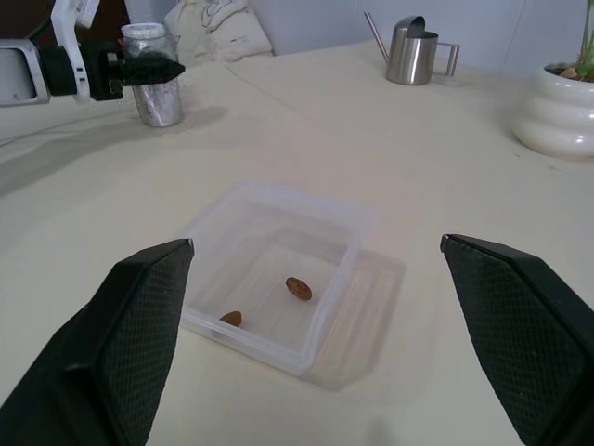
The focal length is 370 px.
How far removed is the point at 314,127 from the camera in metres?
0.466

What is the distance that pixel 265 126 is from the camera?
0.466 m

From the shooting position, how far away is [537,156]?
0.411 metres

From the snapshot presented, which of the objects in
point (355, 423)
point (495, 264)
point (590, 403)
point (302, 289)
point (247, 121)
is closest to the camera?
point (590, 403)

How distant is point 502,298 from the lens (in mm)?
75

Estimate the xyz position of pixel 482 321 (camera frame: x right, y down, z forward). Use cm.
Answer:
(4.4, 2.3, 8.3)

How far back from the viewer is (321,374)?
0.198m

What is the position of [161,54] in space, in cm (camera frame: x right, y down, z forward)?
(-14.6, -18.7, 41.2)

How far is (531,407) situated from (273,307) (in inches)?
7.03

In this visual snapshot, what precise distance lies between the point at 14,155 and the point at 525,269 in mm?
487

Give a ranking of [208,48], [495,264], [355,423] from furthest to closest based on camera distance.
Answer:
1. [208,48]
2. [355,423]
3. [495,264]

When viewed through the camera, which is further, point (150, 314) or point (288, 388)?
point (288, 388)

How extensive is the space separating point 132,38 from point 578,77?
0.483 metres

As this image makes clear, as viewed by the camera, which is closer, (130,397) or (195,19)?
(130,397)

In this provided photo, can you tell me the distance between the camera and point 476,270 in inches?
3.39

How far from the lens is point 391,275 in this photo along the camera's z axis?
0.258m

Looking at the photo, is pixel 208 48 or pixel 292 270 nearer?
pixel 292 270

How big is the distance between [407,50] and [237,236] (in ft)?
1.534

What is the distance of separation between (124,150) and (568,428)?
0.438 meters

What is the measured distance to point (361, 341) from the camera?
21.5 centimetres

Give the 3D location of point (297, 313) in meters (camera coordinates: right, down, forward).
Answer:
(0.004, 0.059, 0.231)

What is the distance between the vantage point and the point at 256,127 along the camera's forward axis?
1.529 feet

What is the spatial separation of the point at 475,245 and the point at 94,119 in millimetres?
516
